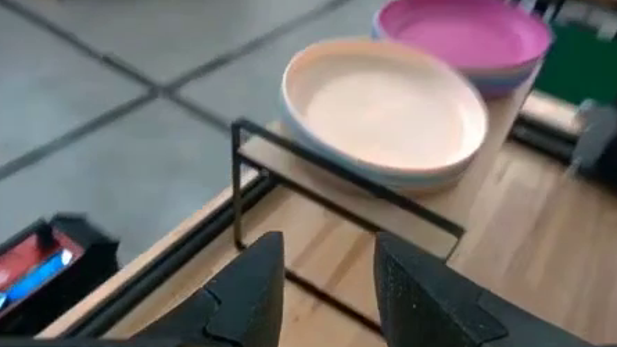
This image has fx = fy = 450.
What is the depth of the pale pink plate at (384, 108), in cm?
39.5
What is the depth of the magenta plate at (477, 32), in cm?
50.4
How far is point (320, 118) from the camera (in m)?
0.402
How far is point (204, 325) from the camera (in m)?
0.062
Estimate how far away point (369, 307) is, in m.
0.465
